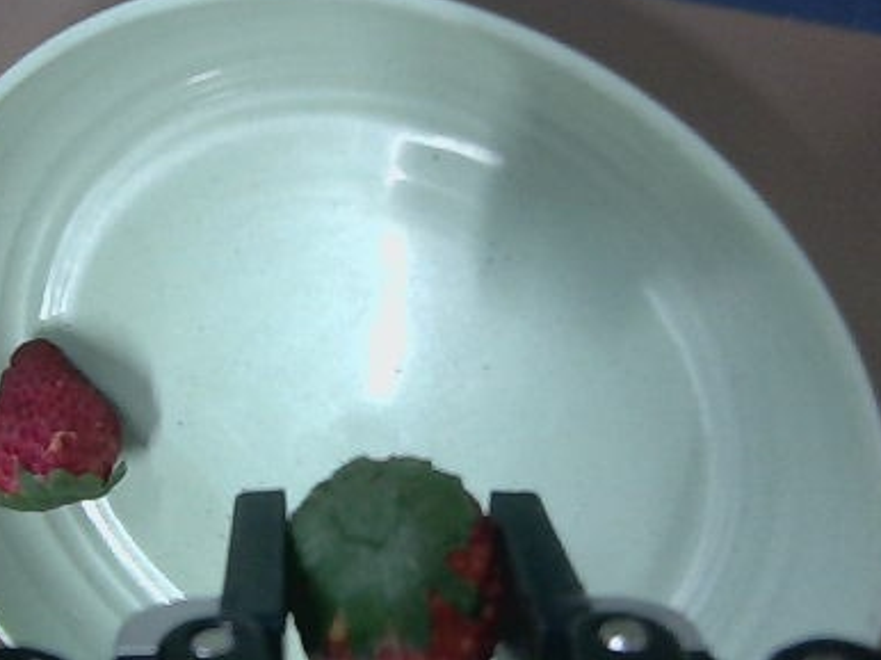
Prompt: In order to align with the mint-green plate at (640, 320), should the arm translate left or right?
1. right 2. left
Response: 1

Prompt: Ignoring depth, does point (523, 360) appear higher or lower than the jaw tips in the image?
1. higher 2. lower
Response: 1

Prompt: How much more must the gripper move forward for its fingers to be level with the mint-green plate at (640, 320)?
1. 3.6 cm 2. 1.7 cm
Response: 1

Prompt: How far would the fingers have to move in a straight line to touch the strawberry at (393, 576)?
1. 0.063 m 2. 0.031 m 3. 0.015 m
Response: 2

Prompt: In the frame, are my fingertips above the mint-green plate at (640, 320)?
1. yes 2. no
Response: 2

